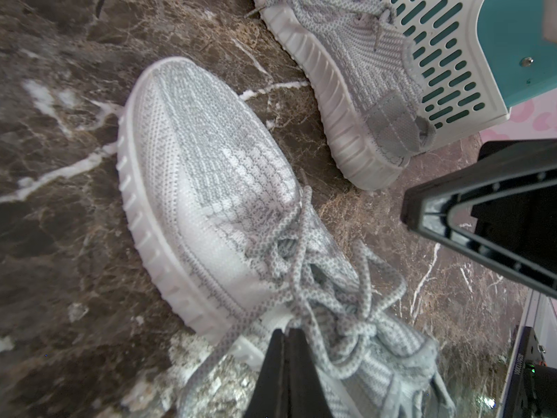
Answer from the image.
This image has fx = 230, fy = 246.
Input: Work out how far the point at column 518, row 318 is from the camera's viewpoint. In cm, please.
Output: 39.0
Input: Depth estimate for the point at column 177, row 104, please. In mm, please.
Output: 116
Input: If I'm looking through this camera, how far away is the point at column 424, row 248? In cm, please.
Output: 26.7
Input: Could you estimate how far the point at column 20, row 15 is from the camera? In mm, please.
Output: 114
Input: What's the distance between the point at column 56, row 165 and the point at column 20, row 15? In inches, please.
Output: 2.7
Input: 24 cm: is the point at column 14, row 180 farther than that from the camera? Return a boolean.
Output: false
